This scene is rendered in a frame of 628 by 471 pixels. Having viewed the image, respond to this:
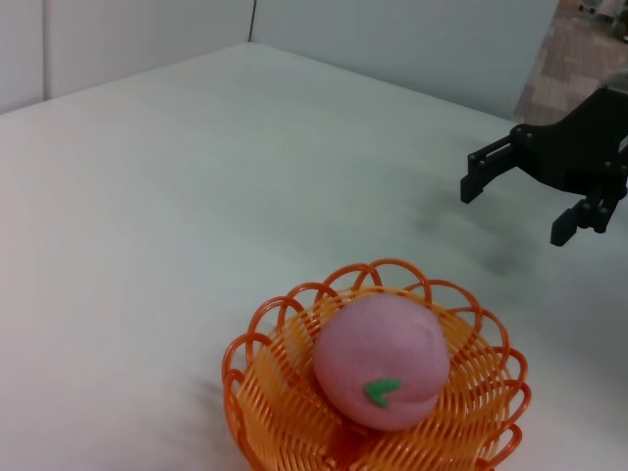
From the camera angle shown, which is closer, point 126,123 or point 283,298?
point 283,298

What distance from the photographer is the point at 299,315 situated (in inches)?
11.65

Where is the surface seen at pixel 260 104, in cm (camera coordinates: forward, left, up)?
(63.4, 4.9, 14.2)

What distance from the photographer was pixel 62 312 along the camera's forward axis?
0.314m

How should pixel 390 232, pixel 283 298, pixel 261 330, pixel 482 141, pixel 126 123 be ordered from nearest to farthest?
pixel 283 298
pixel 261 330
pixel 390 232
pixel 126 123
pixel 482 141

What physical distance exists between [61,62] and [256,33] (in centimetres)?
34.7

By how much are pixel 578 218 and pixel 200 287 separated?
248 millimetres

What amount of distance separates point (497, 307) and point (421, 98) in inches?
17.07

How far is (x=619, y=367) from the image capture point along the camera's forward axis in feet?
1.209

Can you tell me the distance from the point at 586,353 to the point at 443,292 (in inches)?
3.66

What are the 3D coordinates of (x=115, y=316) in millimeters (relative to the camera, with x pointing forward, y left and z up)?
(319, 102, -41)

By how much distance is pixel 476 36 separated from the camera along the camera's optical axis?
0.725 metres

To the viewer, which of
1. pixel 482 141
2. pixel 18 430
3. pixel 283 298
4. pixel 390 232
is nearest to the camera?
pixel 18 430

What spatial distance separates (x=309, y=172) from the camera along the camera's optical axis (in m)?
0.519

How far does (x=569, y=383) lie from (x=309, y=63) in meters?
0.577

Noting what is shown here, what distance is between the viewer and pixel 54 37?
1.671 feet

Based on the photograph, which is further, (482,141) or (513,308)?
(482,141)

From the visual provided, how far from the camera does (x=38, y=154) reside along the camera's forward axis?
0.449 meters

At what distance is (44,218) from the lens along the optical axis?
15.02 inches

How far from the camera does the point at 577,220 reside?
0.397 meters

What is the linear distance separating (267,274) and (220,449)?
5.36 inches

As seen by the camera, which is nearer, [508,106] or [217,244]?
[217,244]

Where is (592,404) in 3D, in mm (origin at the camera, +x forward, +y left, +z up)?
(334, -158, -92)
